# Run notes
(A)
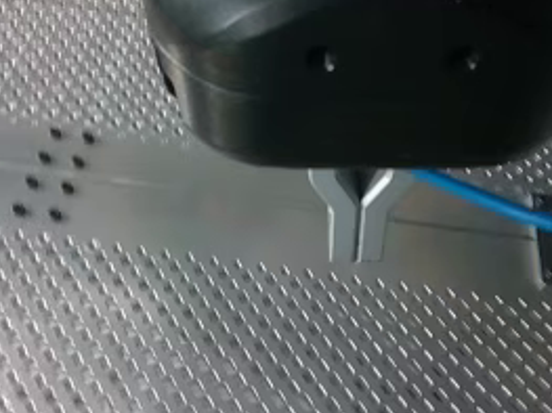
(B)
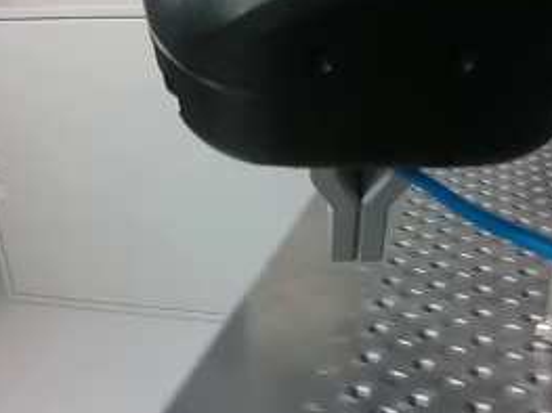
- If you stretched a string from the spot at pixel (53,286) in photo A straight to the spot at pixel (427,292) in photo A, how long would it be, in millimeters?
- approx 302 mm
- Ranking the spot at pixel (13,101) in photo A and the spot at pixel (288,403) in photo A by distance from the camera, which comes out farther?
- The spot at pixel (13,101) in photo A is more distant.
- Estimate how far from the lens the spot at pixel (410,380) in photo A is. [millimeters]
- Its depth is about 478 mm.
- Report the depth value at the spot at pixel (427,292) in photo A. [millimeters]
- Roughly 528 mm from the viewpoint.
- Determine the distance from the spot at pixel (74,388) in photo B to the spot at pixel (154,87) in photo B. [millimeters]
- ~635 mm
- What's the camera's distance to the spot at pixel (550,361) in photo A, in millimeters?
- The camera is 493 mm from the spot at pixel (550,361) in photo A.
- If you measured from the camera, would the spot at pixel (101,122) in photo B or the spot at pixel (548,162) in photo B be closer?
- It looks like the spot at pixel (548,162) in photo B is nearer.
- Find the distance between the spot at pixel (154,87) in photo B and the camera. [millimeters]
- Estimated at 1297 mm.
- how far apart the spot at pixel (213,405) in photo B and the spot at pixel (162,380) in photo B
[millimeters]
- About 1171 mm.
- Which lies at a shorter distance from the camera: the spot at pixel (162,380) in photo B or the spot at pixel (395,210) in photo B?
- The spot at pixel (395,210) in photo B is closest.
